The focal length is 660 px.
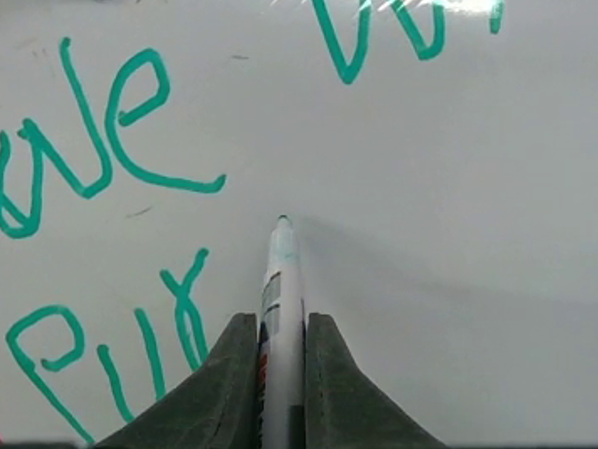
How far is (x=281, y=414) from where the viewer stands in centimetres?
10.4

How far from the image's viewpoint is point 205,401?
0.311 ft

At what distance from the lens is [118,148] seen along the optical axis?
18.5 cm

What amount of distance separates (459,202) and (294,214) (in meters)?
0.05

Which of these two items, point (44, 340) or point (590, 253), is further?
point (44, 340)

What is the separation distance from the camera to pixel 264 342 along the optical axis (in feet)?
0.43

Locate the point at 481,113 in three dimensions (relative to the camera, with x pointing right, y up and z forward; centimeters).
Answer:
(4.9, 3.0, 17.6)

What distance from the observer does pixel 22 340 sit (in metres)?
0.20

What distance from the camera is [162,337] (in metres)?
0.20

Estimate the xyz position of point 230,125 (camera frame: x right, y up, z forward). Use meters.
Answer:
(-0.018, 0.027, 0.181)

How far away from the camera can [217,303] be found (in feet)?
0.64

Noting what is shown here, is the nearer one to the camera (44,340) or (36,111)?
(36,111)

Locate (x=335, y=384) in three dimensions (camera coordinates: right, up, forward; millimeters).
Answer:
(6, -25, 102)

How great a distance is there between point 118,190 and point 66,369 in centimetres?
6.2

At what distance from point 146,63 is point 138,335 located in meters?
0.08

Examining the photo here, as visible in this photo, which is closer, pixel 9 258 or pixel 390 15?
pixel 390 15

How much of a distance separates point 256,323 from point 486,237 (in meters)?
0.08

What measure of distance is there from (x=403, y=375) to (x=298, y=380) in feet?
0.29

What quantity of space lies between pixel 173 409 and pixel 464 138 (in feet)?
0.39

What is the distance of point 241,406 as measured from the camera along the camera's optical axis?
0.09 meters

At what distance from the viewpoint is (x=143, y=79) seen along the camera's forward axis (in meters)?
0.18
